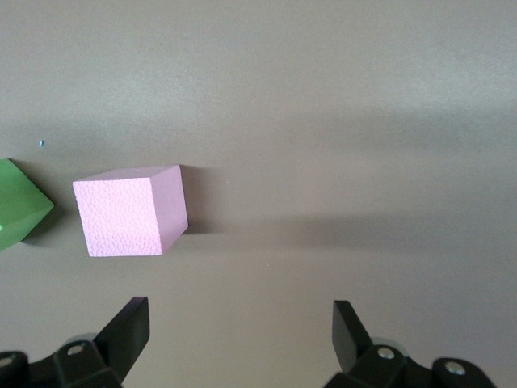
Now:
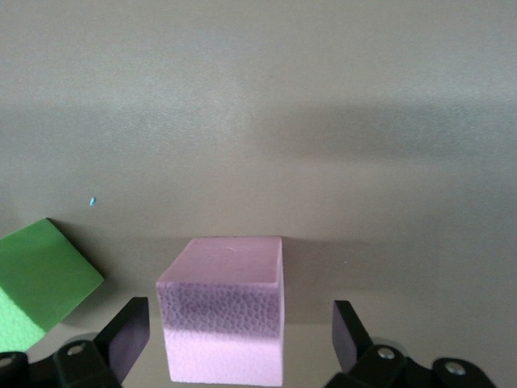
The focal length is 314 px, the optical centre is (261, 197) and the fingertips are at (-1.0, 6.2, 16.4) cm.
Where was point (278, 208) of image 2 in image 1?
[176, 143]
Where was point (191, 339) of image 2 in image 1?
[99, 223]
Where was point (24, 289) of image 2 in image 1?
out of view
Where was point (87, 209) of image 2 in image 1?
[38, 150]
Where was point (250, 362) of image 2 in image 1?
[139, 238]
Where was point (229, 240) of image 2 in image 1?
[140, 167]
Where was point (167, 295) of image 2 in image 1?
[80, 190]
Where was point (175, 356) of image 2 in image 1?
[90, 237]
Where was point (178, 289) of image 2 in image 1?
[87, 186]
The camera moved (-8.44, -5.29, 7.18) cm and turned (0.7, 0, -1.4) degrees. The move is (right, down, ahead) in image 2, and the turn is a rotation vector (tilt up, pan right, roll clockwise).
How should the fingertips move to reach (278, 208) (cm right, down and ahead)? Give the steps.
In image 1: (176, 143)
Lens distortion: small
With the camera's turn undone = (176, 143) rotated by (-0.7, 0, 1.4) degrees = (177, 145)
Shift in x = 177 - 278 = -101 px
Pixels from centre = 177 - 261 = -84 px
Depth = (focal length * move right - pixels from centre * move ahead) / shift = (314 * (-8.44) - (-84) * 7.18) / (-101) = (-2650.16 - (-603.12)) / (-101) = -2047.04 / (-101) = 20.3 cm
Right of the camera = (x - centre x) * depth / focal length = (278 - 261) * 20.3 / 314 = 1.1 cm
Down from the camera = (y - centre y) * depth / focal length = (208 - 197) * 20.3 / 314 = 0.7 cm
Offset = (right, down, depth) - fingertips = (1.1, 0.7, 20.3) - (-1.0, 6.2, 16.4) = (2.1, -5.5, 3.9) cm
Between the fingers? no
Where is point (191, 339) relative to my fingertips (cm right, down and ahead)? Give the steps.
In image 1: (99, 223)
Lens distortion: small
With the camera's turn undone = (99, 223) rotated by (-0.7, 0, 1.4) degrees = (98, 223)
Shift in y = 223 - 339 = -116 px
Pixels from centre = 223 - 197 = 26 px
Depth = (focal length * move down - pixels from centre * move ahead) / shift = (314 * (-5.29) - 26 * 7.18) / (-116) = (-1661.06 - 186.68) / (-116) = -1847.74 / (-116) = 15.9 cm
Right of the camera = (x - centre x) * depth / focal length = (191 - 261) * 15.9 / 314 = -3.5 cm
Down from the camera = (y - centre y) * depth / focal length = (339 - 197) * 15.9 / 314 = 7.2 cm
Offset = (right, down, depth) - fingertips = (-3.5, 7.2, 15.9) - (-1.0, 6.2, 16.4) = (-2.5, 1.0, -0.5) cm
Between the fingers? maybe
